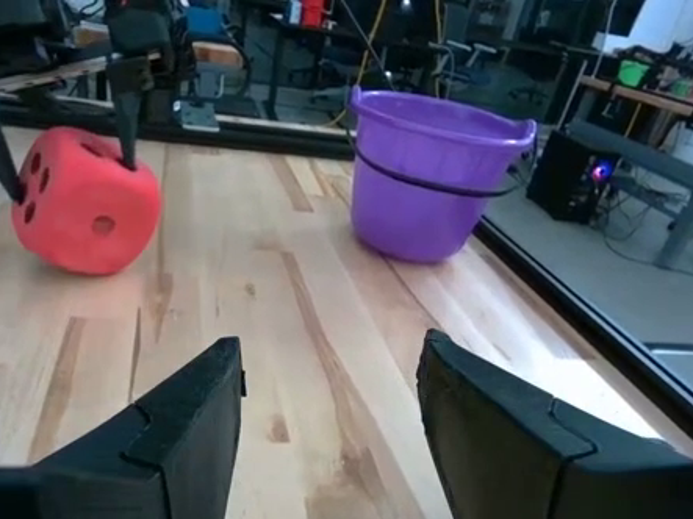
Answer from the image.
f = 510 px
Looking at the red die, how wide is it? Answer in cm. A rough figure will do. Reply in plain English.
Best guess: 10 cm.

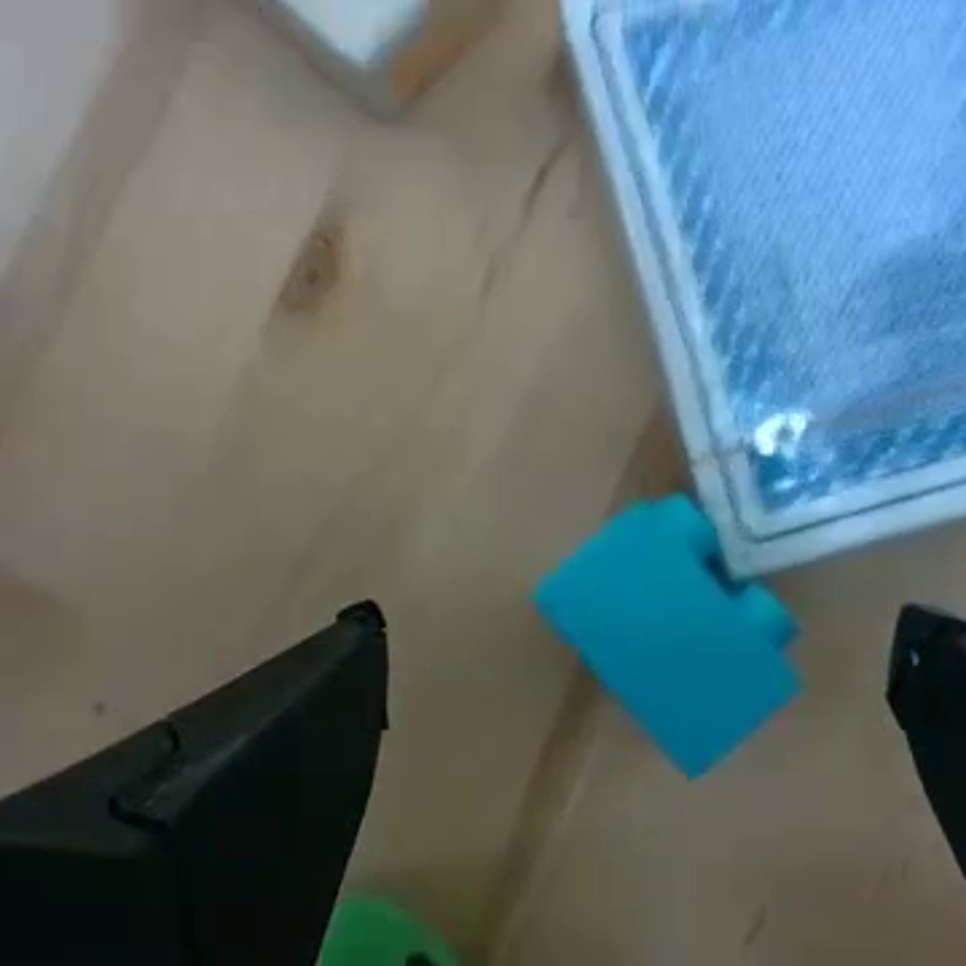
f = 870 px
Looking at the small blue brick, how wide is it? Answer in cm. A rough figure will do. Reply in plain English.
Best guess: 2 cm.

